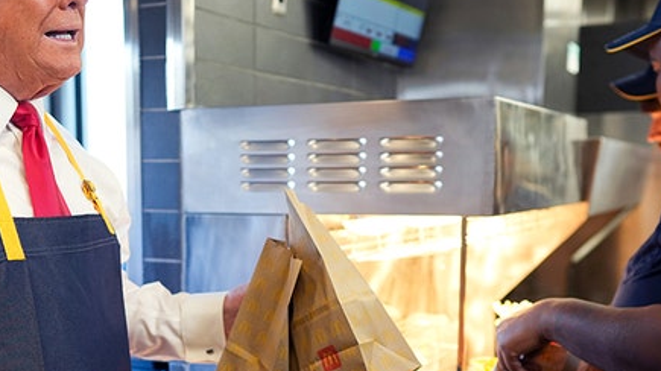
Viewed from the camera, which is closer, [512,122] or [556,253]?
[512,122]

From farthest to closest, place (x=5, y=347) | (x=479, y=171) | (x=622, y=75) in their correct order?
1. (x=622, y=75)
2. (x=479, y=171)
3. (x=5, y=347)

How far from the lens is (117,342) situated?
4.92 ft

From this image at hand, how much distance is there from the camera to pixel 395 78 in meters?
4.16

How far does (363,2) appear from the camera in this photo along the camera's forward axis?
11.2 feet

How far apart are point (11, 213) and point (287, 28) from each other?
178 centimetres

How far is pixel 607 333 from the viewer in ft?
5.16

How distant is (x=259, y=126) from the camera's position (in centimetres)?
222

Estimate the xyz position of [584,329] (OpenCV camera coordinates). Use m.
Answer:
(0.42, 0.24, 1.62)

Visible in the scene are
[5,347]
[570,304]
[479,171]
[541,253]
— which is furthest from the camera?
[541,253]

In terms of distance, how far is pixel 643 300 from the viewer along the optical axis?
5.45 ft

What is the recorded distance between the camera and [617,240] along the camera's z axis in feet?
14.4

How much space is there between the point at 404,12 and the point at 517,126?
1.77m

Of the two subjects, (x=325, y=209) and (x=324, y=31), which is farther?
(x=324, y=31)

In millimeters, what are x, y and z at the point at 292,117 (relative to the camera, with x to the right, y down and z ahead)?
(-88, -152, 2179)

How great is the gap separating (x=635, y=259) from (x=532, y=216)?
102 cm

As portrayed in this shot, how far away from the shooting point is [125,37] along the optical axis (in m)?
2.44

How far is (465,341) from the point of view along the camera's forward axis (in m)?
2.08

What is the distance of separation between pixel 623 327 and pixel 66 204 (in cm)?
91

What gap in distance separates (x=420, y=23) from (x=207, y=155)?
6.35 ft

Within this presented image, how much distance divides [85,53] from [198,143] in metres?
1.06

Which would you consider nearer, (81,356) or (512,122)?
(81,356)

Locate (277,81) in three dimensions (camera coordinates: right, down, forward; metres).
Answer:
(-0.16, -0.31, 2.93)
